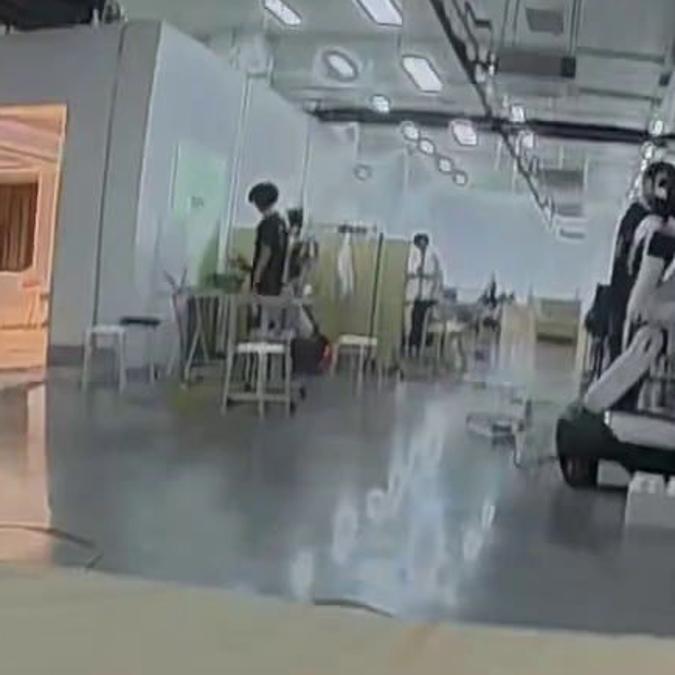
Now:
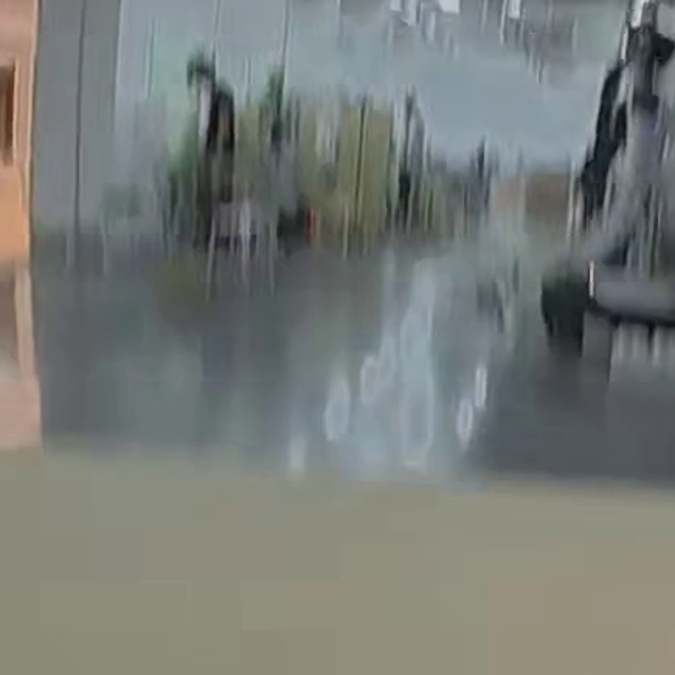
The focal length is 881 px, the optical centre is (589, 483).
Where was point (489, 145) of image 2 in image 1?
[501, 282]
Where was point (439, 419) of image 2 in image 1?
[447, 545]
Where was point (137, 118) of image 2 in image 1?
[157, 239]
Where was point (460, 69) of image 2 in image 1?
[472, 207]
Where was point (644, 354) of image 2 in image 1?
[659, 491]
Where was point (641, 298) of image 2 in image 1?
[655, 435]
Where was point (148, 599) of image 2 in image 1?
out of view
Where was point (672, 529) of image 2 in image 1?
out of view
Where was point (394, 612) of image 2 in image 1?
out of view
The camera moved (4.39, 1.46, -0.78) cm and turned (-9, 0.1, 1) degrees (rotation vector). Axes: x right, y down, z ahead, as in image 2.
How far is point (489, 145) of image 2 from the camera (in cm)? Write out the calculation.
In image 1: (501, 282)
Lens distortion: too large to triangulate
Depth ≈ 657.6 cm
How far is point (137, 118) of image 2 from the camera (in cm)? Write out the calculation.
In image 1: (157, 239)
Lens distortion: too large to triangulate
Depth ≈ 583.4 cm
